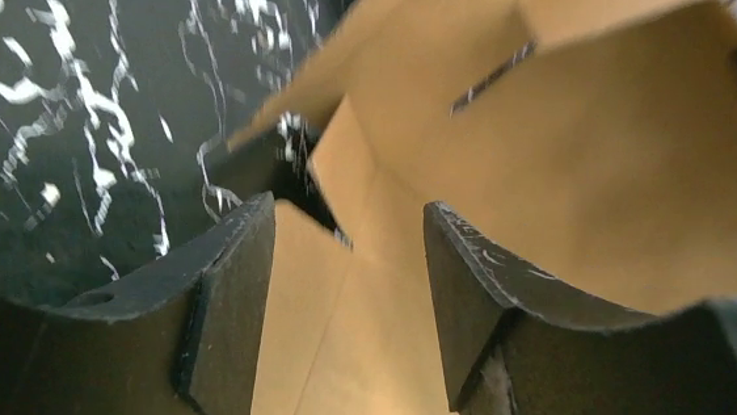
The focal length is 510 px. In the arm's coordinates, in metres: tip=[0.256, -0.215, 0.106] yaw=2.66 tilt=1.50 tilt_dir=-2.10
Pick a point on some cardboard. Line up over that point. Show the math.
Cardboard: pixel (605, 160)
Where the gripper would land: (213, 304)
Gap right in the image ≈ 0.167 m
Gap up in the image ≈ 0.084 m
Image right, in the arm's axes = (cos(yaw), sin(yaw)) = (cos(2.66), sin(2.66)) = (-0.886, 0.463)
Image up, in the arm's axes = (-sin(yaw), cos(yaw)) = (-0.463, -0.886)
Move = gap right × image right + gap up × image up = 0.167 × (-0.886, 0.463) + 0.084 × (-0.463, -0.886) = (-0.187, 0.003) m
Goal = tip + move = (0.256, -0.215) + (-0.187, 0.003) = (0.069, -0.212) m
Length of the move = √((-0.187)² + 0.003²) = 0.187 m
Lined up before moving (within 0.02 m)? 0.187 ≥ 0.02, so no
